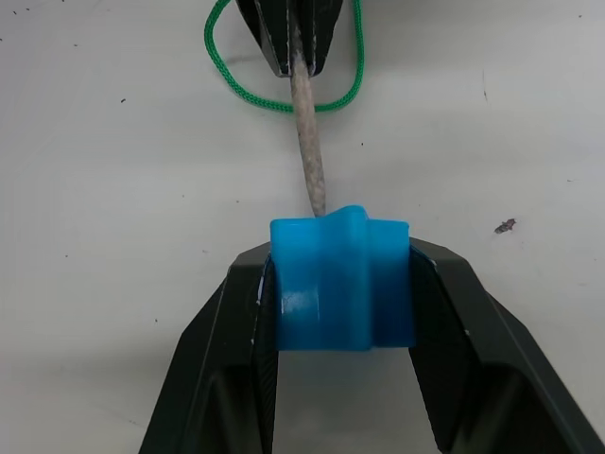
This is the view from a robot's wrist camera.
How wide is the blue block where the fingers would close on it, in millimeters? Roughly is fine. 28 millimeters
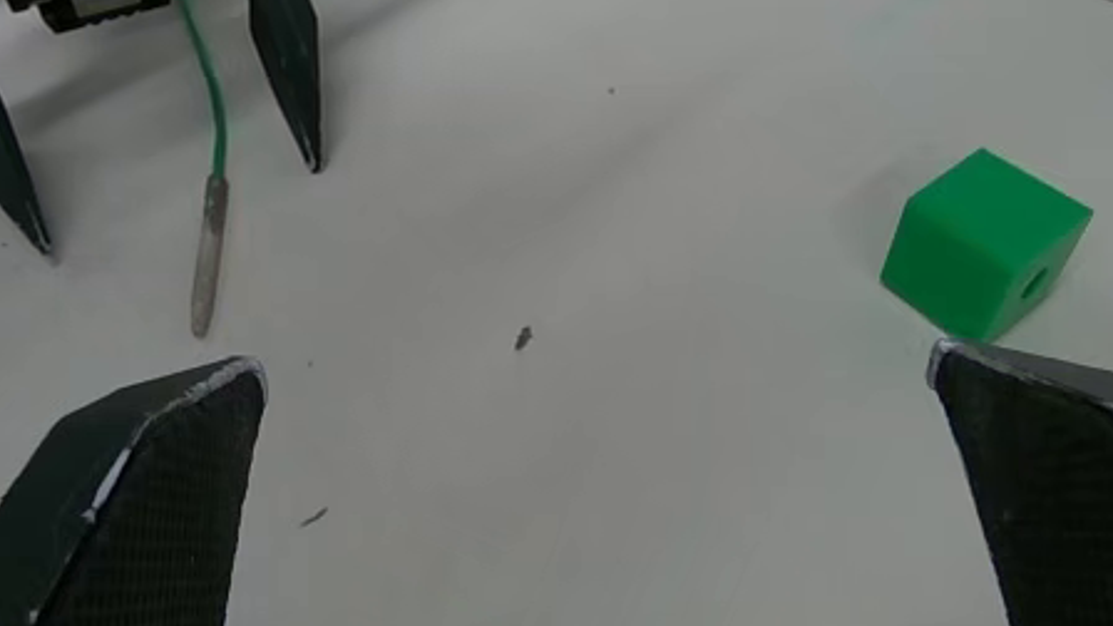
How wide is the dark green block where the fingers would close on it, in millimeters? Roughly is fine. 40 millimeters
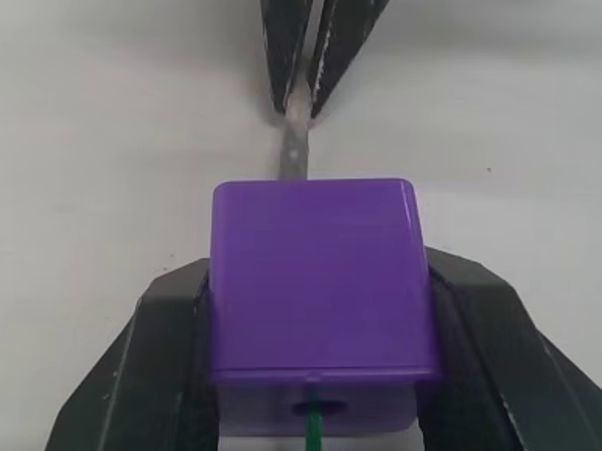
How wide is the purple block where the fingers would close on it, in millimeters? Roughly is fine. 28 millimeters
